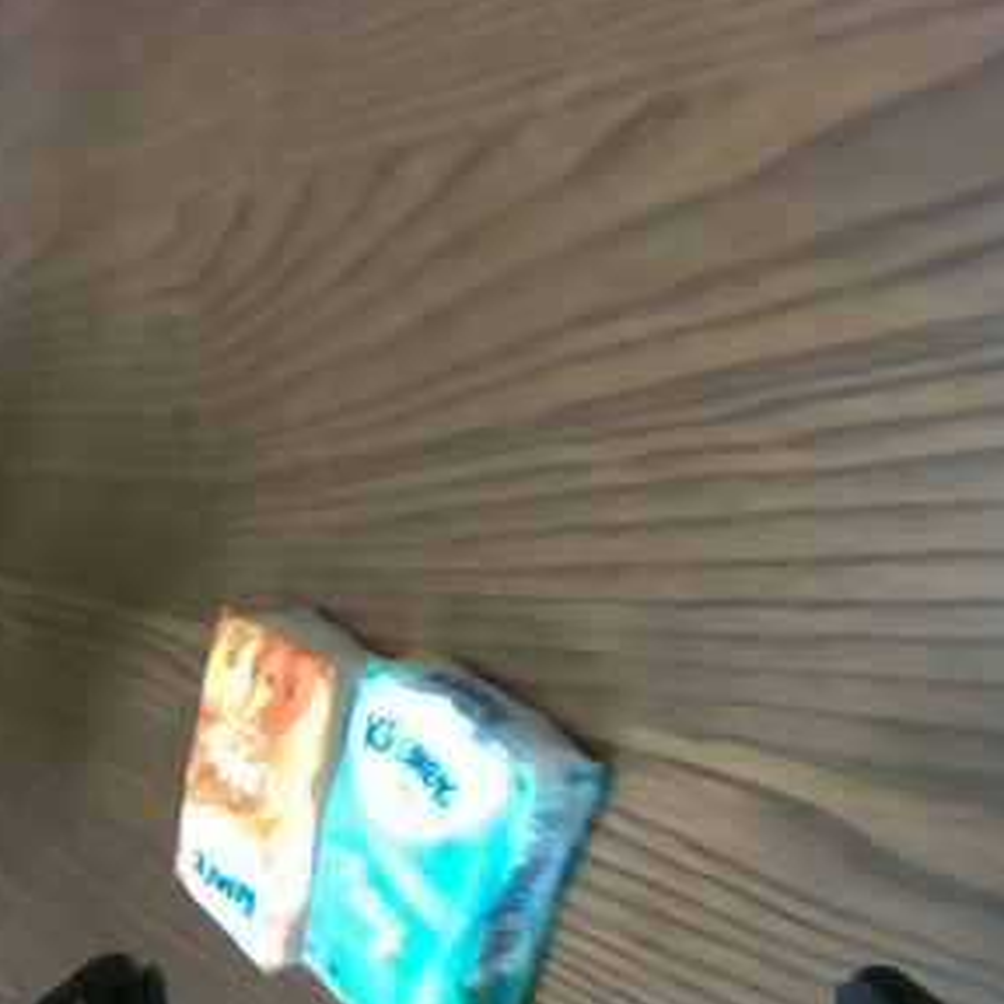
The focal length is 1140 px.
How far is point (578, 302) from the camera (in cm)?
22.7
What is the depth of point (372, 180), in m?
0.27
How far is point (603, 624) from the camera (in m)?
0.23
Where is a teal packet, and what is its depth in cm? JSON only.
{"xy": [460, 806], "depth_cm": 21.4}
